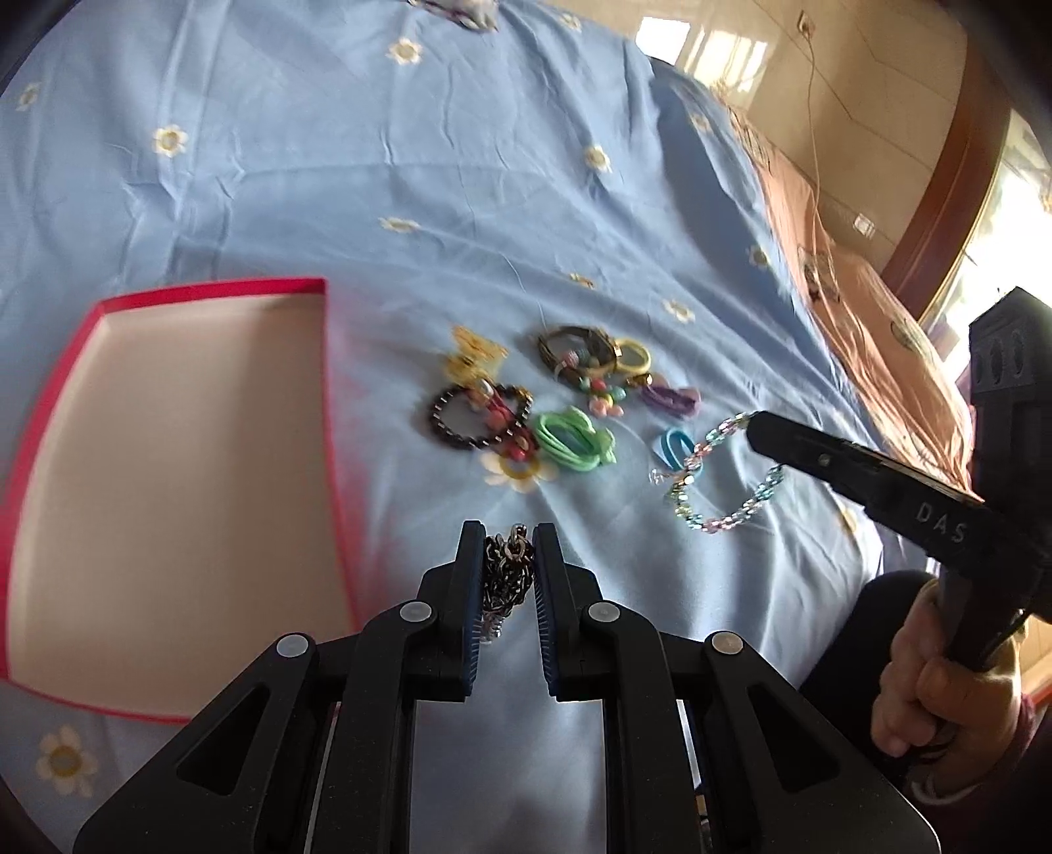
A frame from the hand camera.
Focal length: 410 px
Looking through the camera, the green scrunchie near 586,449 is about 24.7 centimetres away.
